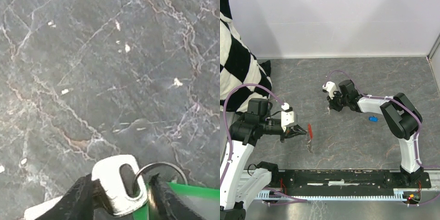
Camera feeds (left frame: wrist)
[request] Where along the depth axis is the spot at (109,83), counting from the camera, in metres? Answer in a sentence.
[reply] From where the picture was taken, the spot at (109,83) is about 0.161 metres away.
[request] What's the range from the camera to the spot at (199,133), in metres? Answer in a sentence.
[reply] The camera sees the spot at (199,133) at a depth of 0.157 metres.
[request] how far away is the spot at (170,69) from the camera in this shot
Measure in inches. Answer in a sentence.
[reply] The distance from the camera to the spot at (170,69) is 6.3 inches.
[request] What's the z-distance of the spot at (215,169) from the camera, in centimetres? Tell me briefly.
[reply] The depth of the spot at (215,169) is 15.5 centimetres.
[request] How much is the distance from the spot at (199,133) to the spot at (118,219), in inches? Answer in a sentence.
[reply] The direct distance between the spot at (199,133) and the spot at (118,219) works out to 2.0 inches.
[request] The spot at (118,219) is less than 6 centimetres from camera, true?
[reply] nope
